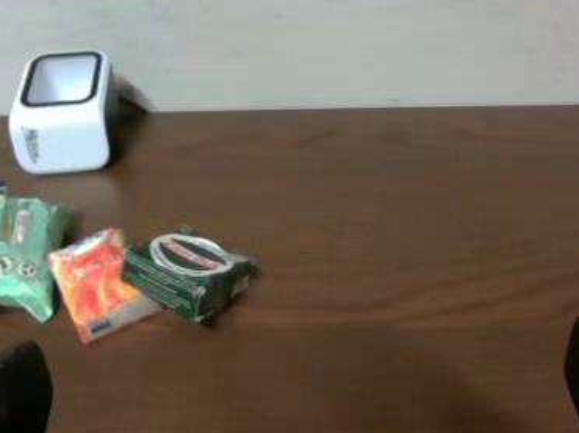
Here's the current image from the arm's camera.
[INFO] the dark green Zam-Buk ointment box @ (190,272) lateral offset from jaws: 0.06 m left
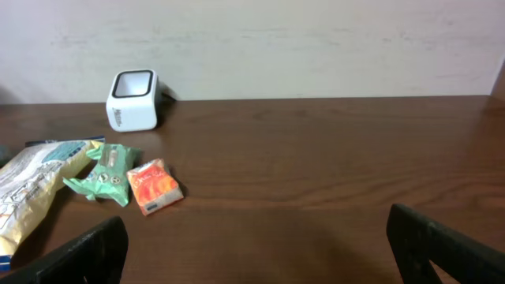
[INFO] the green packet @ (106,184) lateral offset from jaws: 0.19 m left
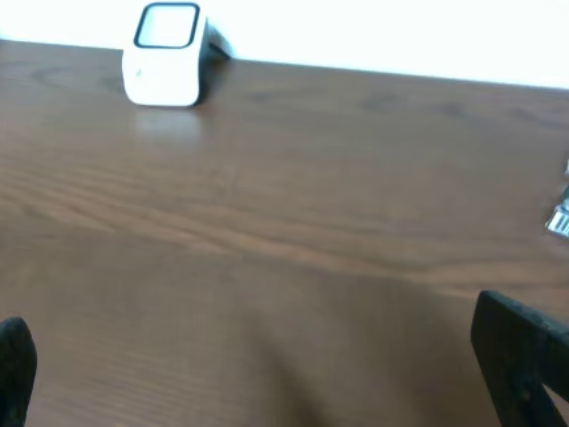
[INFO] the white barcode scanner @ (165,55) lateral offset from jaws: 0.08 m left
